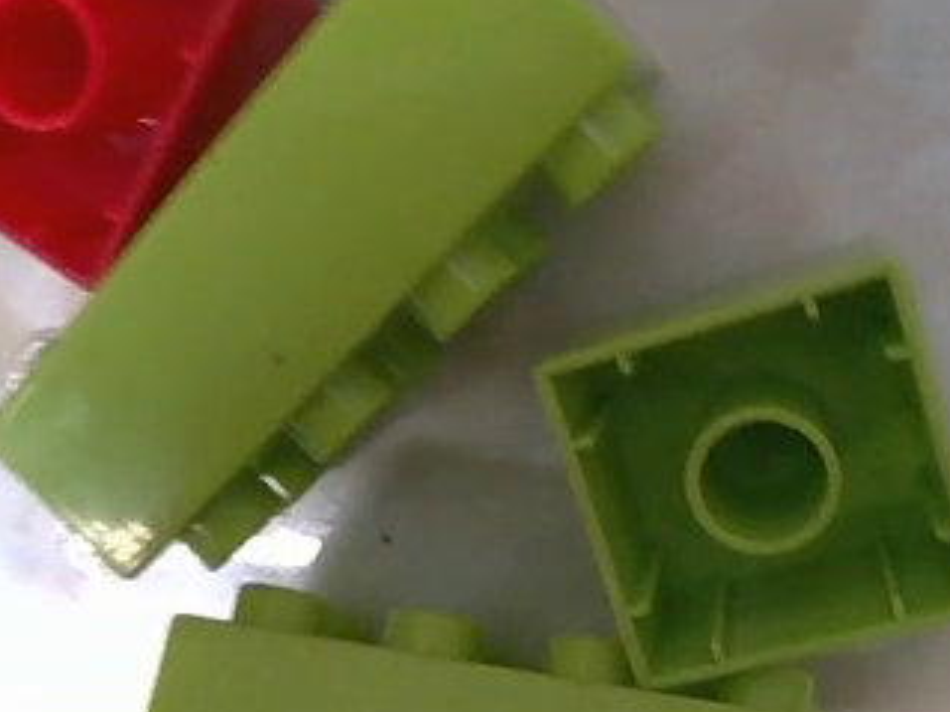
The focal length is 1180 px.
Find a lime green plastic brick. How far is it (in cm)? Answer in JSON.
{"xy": [361, 213], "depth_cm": 9.2}
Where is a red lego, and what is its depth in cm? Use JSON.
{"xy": [4, 19], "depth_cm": 10.6}
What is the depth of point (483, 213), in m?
0.091
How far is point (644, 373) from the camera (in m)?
0.112
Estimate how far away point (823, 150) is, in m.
0.114
